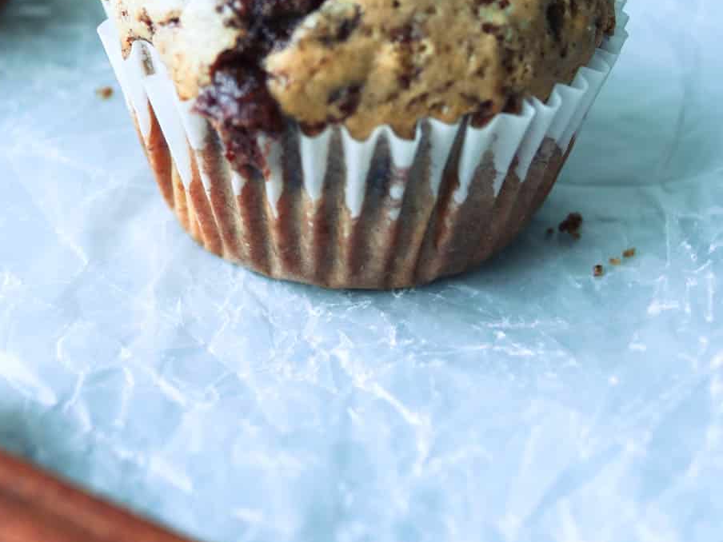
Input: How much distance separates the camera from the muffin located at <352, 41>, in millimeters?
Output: ~265 mm.
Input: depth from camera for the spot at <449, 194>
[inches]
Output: ~11.0 in.
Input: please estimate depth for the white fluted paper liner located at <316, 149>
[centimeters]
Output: ~26.8 cm.
